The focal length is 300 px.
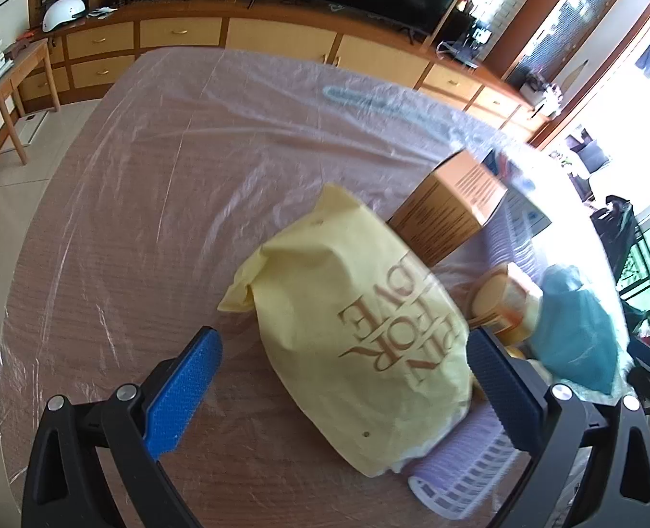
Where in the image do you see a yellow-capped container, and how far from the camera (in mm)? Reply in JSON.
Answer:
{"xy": [505, 302], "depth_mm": 157}

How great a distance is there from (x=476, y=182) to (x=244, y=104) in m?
0.183

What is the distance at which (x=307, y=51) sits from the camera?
121.3 centimetres

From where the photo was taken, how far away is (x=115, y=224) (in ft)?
0.444

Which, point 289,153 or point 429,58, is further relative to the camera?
point 429,58

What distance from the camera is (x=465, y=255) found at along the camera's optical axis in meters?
0.202

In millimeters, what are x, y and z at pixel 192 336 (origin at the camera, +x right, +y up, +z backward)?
(-63, -34, -127)

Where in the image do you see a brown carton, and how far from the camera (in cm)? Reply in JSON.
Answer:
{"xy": [452, 211], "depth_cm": 16.1}

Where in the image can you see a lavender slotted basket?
(461, 480)

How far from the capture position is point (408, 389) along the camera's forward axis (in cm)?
10.9

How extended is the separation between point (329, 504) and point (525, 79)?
8.948 ft

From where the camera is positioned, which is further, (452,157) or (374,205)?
(374,205)

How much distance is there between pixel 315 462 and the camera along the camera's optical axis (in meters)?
0.116

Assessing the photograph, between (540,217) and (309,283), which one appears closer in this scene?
(309,283)

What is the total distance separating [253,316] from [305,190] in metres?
0.087

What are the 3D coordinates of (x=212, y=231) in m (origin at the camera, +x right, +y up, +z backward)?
(-0.062, 0.017, -0.153)

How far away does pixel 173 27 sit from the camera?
0.908 m

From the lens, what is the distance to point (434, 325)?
0.114 m

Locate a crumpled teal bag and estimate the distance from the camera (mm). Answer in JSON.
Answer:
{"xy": [577, 326], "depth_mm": 159}

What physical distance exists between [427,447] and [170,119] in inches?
10.35

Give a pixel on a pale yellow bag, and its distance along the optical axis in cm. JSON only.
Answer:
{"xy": [361, 331], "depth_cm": 11.0}

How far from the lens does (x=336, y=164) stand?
0.666 ft
